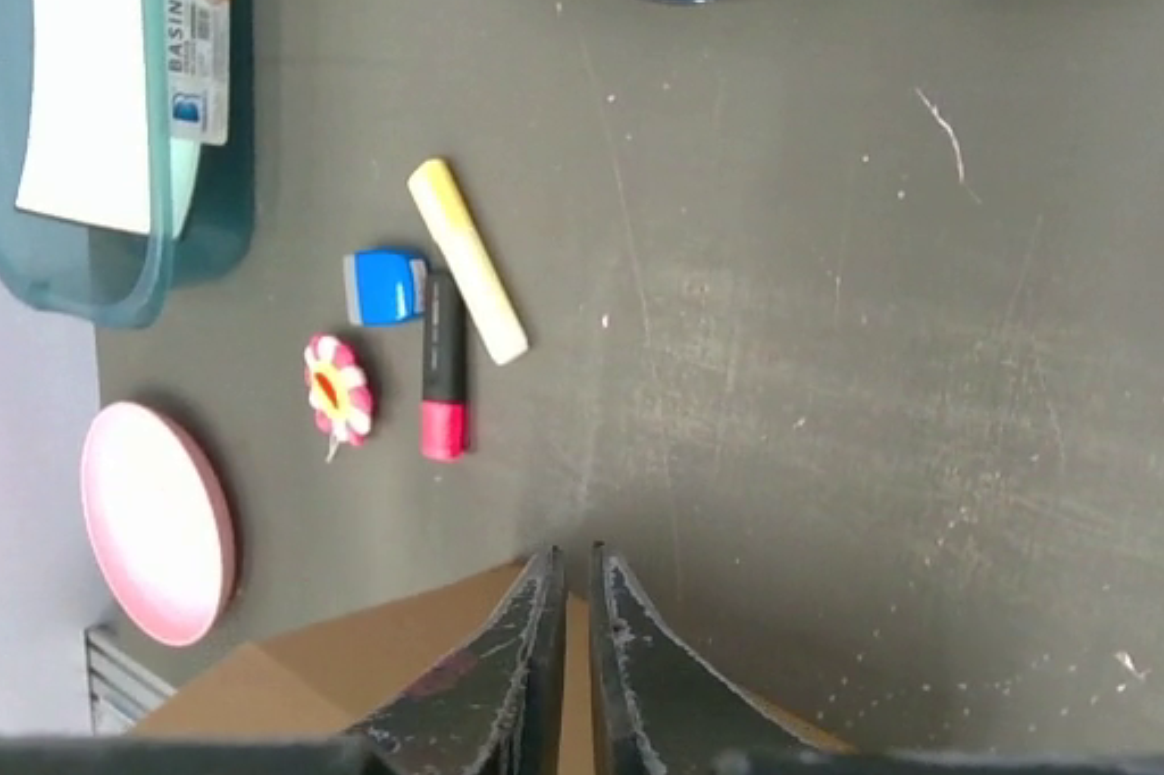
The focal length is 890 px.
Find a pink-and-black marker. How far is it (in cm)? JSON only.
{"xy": [446, 323], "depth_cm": 50.0}
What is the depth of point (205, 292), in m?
0.64
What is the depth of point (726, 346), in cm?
41.7
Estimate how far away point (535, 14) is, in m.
0.44
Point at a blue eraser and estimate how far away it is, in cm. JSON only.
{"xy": [385, 278], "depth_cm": 50.8}
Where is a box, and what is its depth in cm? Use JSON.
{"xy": [314, 680], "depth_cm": 34.9}
